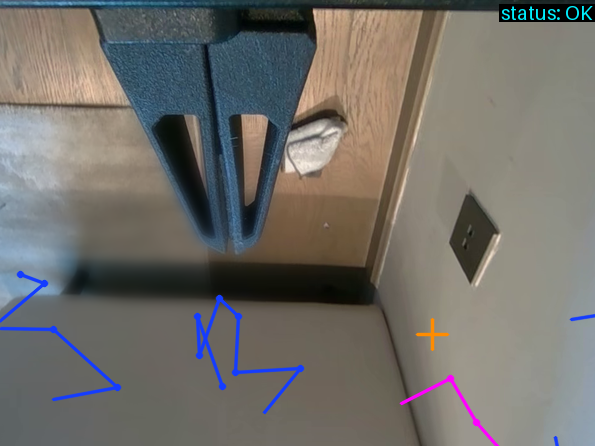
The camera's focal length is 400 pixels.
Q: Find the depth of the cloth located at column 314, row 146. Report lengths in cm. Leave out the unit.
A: 75.7
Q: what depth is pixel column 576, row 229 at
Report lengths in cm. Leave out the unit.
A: 35.9
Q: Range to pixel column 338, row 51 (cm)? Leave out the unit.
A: 73.3
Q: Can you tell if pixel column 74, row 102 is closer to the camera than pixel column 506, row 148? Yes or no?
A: no
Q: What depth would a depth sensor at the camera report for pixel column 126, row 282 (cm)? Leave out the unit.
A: 104.4
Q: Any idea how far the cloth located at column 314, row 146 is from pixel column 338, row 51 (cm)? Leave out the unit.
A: 17.4
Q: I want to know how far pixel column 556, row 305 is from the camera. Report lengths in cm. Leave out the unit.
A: 38.2
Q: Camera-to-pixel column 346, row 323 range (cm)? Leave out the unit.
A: 87.2
